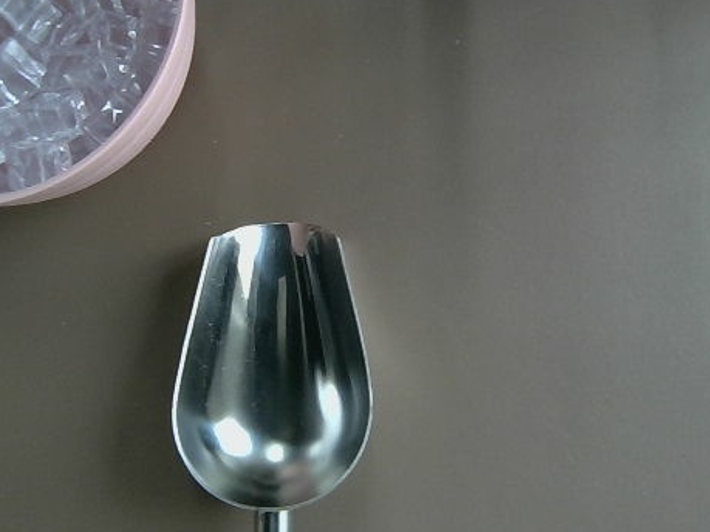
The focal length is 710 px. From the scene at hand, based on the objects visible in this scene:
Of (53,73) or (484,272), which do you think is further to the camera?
(484,272)

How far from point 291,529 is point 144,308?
0.468 feet

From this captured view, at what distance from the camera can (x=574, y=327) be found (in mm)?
378

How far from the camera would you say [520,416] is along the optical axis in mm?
375

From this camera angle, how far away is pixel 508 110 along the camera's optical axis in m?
0.39

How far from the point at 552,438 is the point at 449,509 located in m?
0.06

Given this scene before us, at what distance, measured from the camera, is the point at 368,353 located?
1.258 ft

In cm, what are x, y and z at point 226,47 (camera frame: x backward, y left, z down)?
(-40.5, 7.4, -12.6)

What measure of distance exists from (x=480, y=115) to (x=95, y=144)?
202 mm

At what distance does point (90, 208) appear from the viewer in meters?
0.40

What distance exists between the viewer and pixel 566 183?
15.17 inches

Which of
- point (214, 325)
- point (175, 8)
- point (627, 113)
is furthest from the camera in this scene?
point (627, 113)

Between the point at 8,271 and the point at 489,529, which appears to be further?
the point at 8,271

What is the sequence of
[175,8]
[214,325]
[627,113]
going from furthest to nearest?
[627,113], [214,325], [175,8]

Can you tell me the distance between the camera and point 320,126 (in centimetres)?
39.7

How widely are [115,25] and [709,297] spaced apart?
1.086 ft

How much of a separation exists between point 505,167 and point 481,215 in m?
0.03

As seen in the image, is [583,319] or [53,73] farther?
[583,319]

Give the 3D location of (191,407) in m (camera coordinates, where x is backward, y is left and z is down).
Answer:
(-0.349, 0.080, 0.069)

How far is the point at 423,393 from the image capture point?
37.9 centimetres

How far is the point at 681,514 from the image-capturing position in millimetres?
366

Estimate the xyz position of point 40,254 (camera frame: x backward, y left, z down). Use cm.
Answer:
(-40.1, 17.9, -0.7)

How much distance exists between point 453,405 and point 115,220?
213 millimetres
